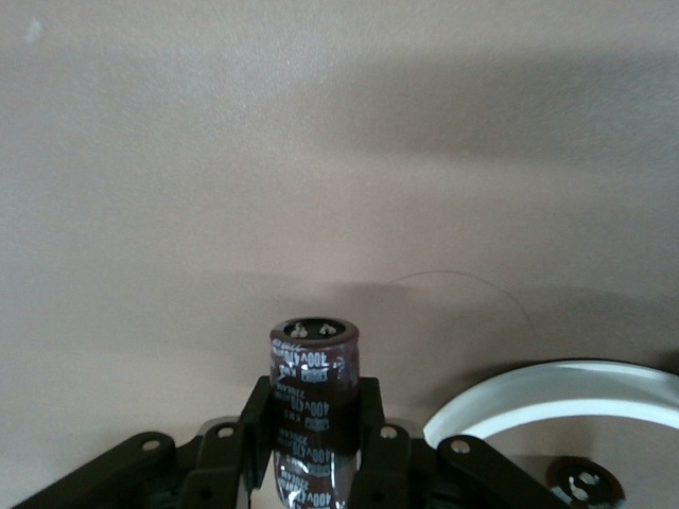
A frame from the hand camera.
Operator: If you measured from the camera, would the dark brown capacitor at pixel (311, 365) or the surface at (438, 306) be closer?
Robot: dark brown capacitor at pixel (311, 365)
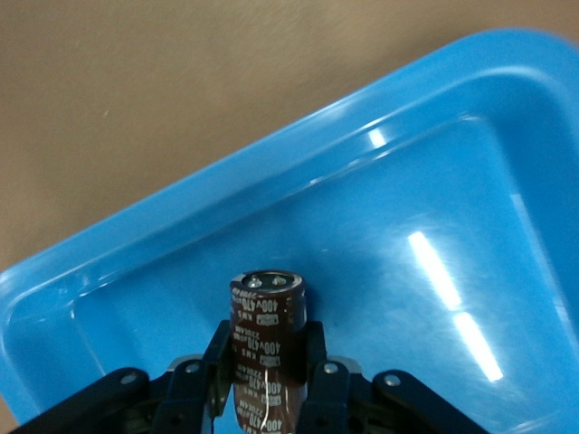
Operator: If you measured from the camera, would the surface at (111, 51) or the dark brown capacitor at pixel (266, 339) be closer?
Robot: dark brown capacitor at pixel (266, 339)
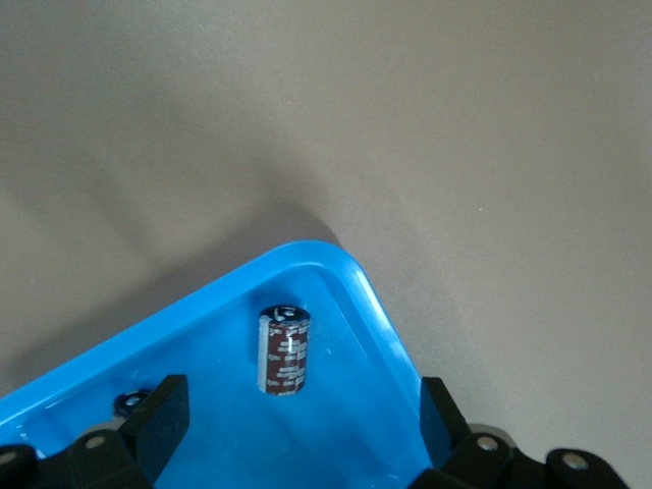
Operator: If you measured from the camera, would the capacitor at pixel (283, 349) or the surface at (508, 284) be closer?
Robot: capacitor at pixel (283, 349)
